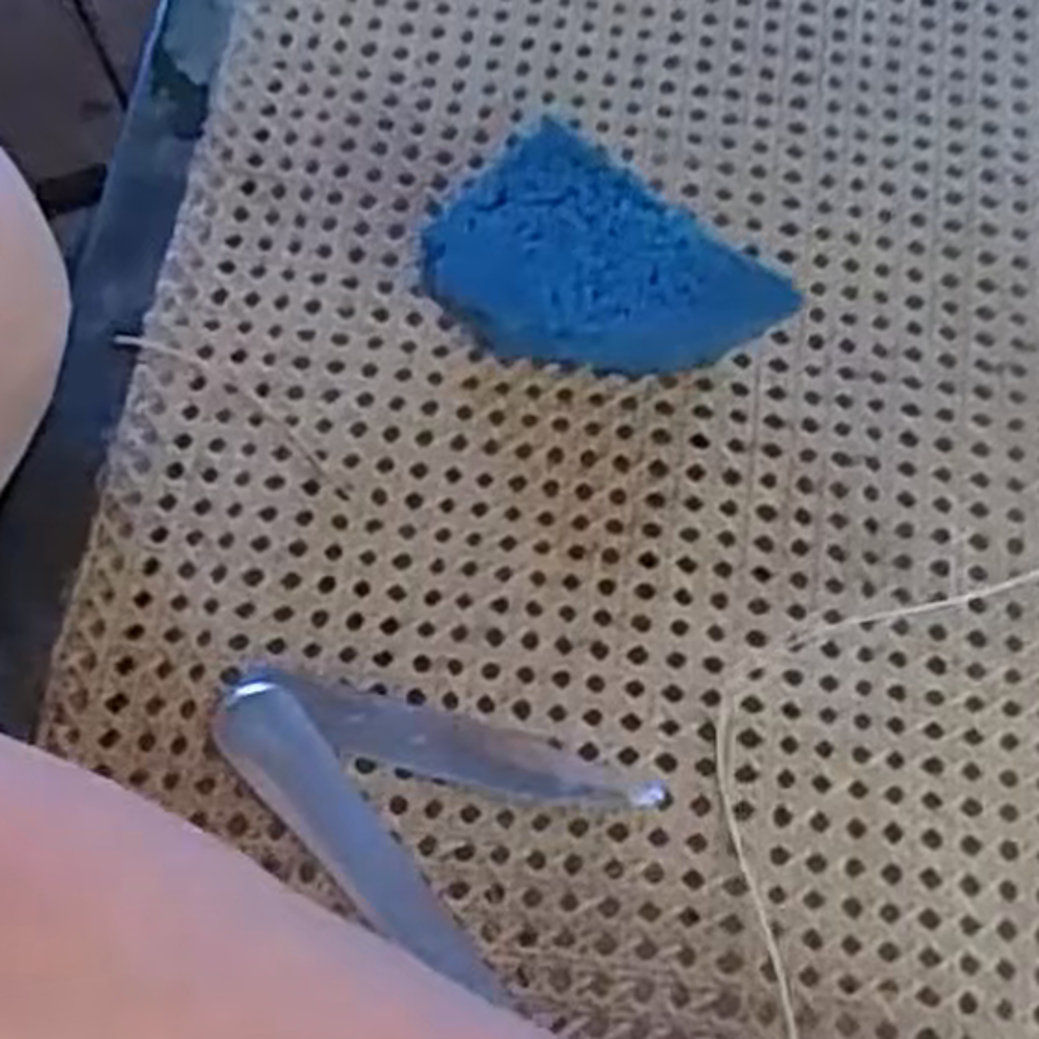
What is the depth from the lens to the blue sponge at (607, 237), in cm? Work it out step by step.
Edges: (457, 187), (715, 364)
Real span across the view ~ 11.3 cm
Span in the image = sqrt((715 - 457)**2 + (364 - 187)**2) = 313 px
Focal length ~ 1480 px
Depth = focal length * real span / span in the image = 1480 * 11.3 / 313 = 53.4 cm
